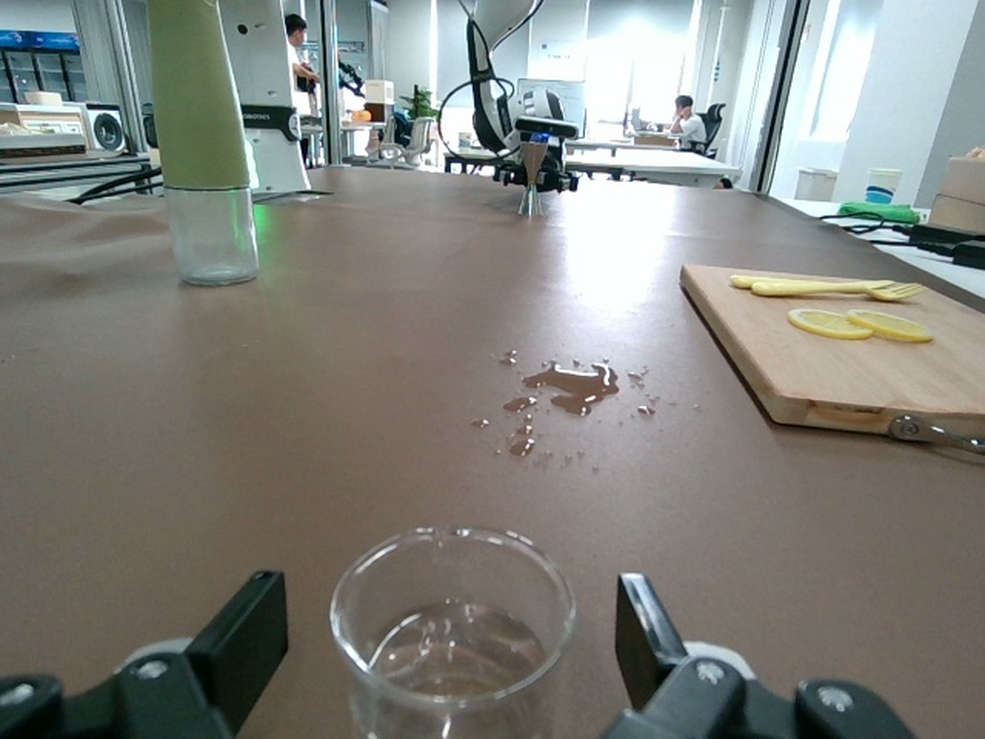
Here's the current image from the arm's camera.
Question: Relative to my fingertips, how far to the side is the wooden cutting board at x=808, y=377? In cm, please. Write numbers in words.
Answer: nineteen centimetres to the right

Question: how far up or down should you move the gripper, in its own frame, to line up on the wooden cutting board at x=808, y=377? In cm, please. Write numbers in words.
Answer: four centimetres up

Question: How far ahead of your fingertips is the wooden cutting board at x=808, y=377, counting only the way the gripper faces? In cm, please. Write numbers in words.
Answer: nineteen centimetres

